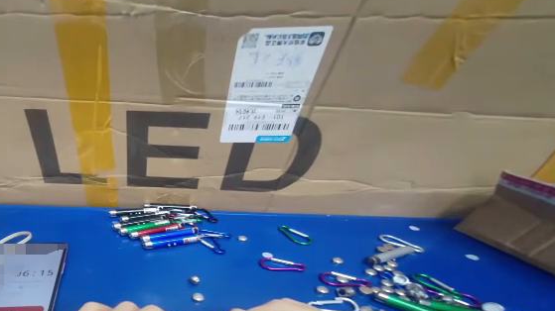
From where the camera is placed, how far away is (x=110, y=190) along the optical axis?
1.223 feet

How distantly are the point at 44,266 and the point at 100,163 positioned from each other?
182 mm

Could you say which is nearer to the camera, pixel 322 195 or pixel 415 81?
pixel 415 81

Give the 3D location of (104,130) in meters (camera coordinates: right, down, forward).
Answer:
(-0.182, -0.047, 0.336)

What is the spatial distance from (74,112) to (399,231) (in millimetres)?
438

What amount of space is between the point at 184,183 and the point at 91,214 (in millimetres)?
135

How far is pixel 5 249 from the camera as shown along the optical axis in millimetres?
231

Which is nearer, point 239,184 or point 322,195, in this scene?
point 239,184

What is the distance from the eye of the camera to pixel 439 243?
462mm

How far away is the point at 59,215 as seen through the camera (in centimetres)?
34.1

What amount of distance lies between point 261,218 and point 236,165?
0.104 meters

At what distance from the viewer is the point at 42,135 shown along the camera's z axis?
0.318 m

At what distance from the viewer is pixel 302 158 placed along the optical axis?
0.425 metres

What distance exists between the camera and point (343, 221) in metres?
0.473

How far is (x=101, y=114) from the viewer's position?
0.328 metres

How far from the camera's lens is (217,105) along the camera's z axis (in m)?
0.360

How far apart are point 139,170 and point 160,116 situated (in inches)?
3.44

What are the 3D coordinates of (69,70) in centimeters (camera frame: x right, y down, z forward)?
(-19.3, -11.6, 29.8)

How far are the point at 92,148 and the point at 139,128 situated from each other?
0.063 meters

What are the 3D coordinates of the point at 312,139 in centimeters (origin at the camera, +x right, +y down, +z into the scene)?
(3.3, -2.0, 41.3)
